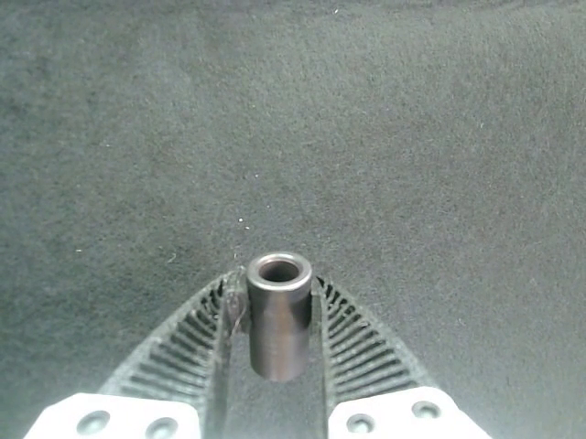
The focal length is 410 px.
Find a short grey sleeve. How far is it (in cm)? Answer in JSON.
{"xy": [279, 315], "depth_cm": 11.9}
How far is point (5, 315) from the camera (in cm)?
13.2
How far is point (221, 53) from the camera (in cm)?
18.2
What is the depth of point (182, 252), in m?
0.155
